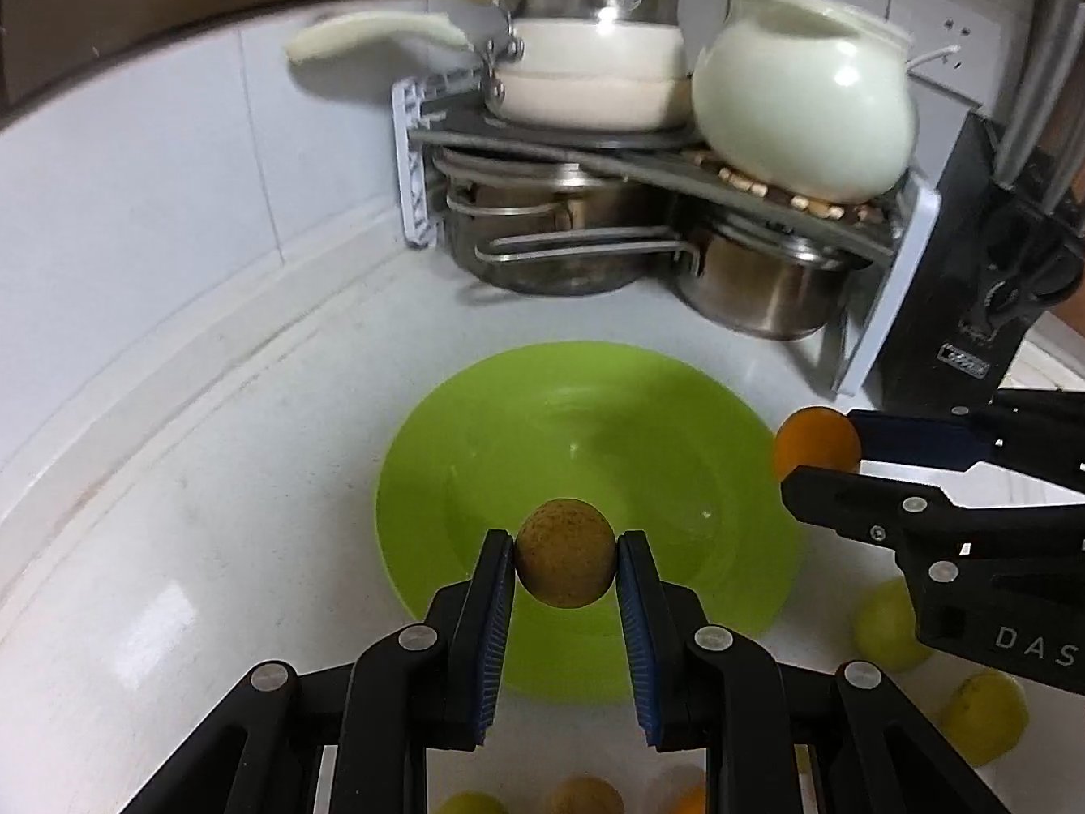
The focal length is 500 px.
- Which way must the camera pan, right or left, for the pale ceramic pot @ column 806, row 104 to leave the frame without ever passing the middle?
- left
- Which way, right or left, should the pale ceramic pot @ column 806, row 104 be pushed, as seen from the camera, to bring it to the middle of the picture?
- left
